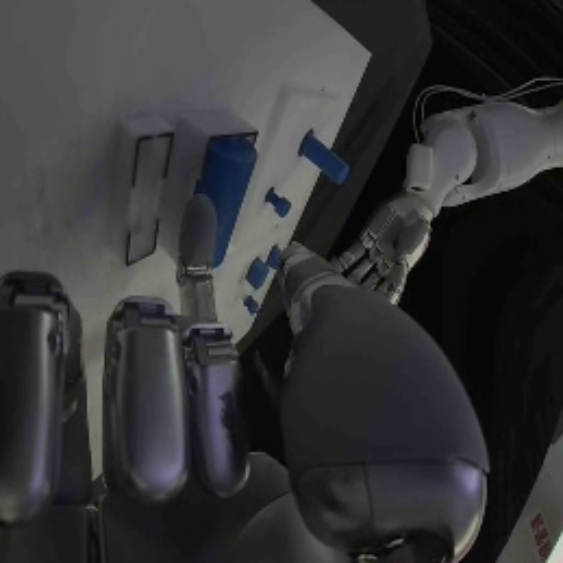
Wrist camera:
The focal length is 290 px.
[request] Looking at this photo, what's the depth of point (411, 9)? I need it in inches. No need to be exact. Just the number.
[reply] 12
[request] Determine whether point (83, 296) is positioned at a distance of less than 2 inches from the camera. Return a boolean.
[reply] False
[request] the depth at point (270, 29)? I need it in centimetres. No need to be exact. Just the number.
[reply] 14
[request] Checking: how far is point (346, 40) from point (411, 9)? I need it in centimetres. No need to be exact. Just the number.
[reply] 20
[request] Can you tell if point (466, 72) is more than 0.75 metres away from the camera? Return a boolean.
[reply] True
